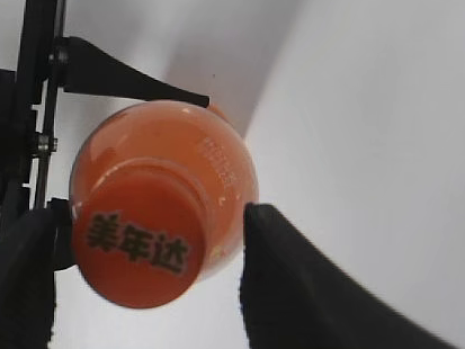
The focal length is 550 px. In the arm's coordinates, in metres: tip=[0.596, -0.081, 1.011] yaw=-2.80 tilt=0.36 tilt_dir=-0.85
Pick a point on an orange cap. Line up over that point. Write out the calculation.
Orange cap: at (137, 234)
Spot straight below the gripper: (149, 250)
Offset right in the picture ≈ -0.001 m
Offset up in the picture ≈ 0.005 m
Picture right, in the arm's axes = (cos(yaw), sin(yaw)) = (cos(-2.80), sin(-2.80)) = (-0.942, -0.335)
Picture up, in the arm's axes = (-sin(yaw), cos(yaw)) = (0.335, -0.942)
Move = offset right * picture right + offset up * picture up = -0.001 * (-0.942, -0.335) + 0.005 * (0.335, -0.942) = (0.003, -0.004) m
New position = tip + move = (0.596, -0.081) + (0.003, -0.004) = (0.599, -0.085) m
Distance to move = sqrt(0.003^2 + (-0.004)^2) = 0.005 m
Lined up to begin with (within 0.02 m)? 0.005 < 0.02, so yes
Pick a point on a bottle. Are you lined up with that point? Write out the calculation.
Bottle: at (163, 182)
Spot straight below the gripper: (149, 250)
Offset right in the picture ≈ 0.003 m
Offset up in the picture ≈ 0.016 m
Picture right, in the arm's axes = (cos(yaw), sin(yaw)) = (cos(-2.80), sin(-2.80)) = (-0.942, -0.335)
Picture up, in the arm's axes = (-sin(yaw), cos(yaw)) = (0.335, -0.942)
Move = offset right * picture right + offset up * picture up = 0.003 * (-0.942, -0.335) + 0.016 * (0.335, -0.942) = (0.003, -0.016) m
New position = tip + move = (0.596, -0.081) + (0.003, -0.016) = (0.599, -0.097) m
Distance to move = sqrt(0.003^2 + (-0.016)^2) = 0.016 m
Lined up (within 0.02 m)? 0.016 < 0.02, so yes
